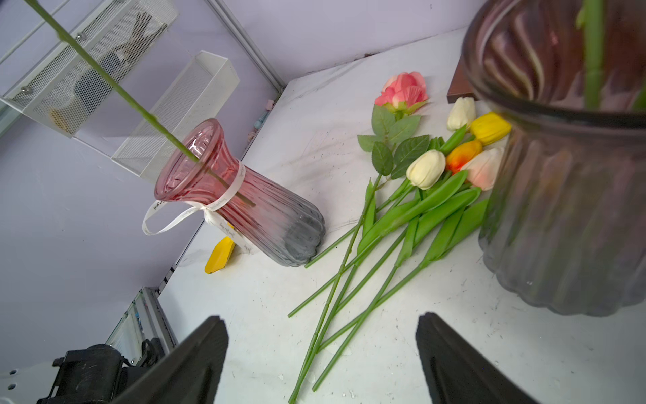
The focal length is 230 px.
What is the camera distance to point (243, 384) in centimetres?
32.1

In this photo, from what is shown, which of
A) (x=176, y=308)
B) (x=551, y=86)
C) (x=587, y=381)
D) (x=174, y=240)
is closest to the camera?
(x=551, y=86)

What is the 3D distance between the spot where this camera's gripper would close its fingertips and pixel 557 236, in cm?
13.3

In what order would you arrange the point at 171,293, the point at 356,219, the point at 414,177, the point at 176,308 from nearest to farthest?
the point at 414,177, the point at 356,219, the point at 176,308, the point at 171,293

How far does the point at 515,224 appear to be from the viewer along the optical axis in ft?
0.457

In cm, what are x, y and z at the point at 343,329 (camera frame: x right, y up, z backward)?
(3.0, -15.0, -27.6)

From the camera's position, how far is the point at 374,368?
24.2 centimetres

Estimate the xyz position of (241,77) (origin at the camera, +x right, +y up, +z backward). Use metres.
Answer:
(-0.252, 0.363, -0.738)

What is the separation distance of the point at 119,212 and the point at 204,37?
0.499 m

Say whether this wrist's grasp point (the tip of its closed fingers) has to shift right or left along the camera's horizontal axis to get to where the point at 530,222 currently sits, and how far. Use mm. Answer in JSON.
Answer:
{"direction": "right", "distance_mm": 119}

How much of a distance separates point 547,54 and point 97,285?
842 millimetres

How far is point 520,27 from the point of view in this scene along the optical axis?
0.315 feet

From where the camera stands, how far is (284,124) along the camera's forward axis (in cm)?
63.5

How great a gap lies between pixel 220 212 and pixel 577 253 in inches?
11.62

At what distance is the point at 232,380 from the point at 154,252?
46.3cm

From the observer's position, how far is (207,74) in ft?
2.072

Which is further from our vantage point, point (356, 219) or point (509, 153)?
point (356, 219)

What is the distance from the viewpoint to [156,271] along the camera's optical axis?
64.4 cm

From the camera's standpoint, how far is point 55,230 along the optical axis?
49.7 centimetres

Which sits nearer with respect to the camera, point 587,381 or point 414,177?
point 587,381

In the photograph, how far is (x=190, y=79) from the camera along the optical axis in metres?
0.604

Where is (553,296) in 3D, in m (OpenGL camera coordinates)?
(0.165, -0.065, -0.158)

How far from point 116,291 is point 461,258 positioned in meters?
0.782

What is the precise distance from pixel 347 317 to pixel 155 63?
70.3 cm

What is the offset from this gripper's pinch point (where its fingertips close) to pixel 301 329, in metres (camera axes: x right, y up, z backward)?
(-0.025, -0.119, -0.216)

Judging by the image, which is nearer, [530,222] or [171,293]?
[530,222]

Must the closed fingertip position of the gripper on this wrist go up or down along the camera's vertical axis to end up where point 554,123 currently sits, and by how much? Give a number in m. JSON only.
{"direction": "up", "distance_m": 0.070}
